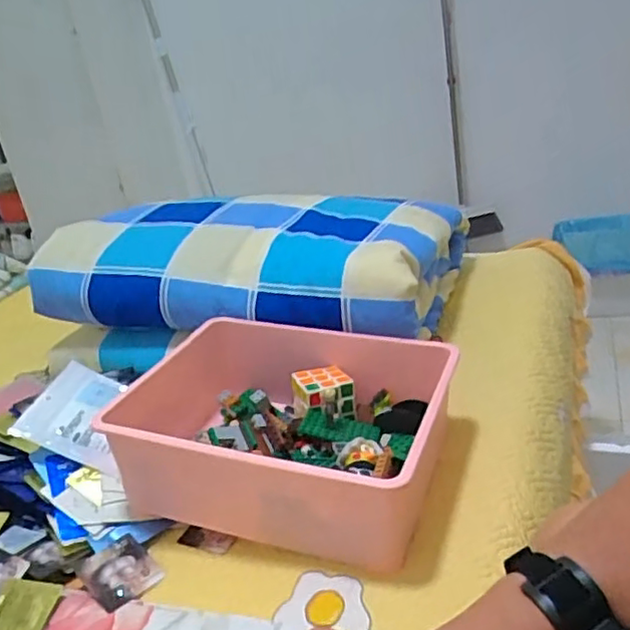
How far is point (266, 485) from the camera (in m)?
0.60
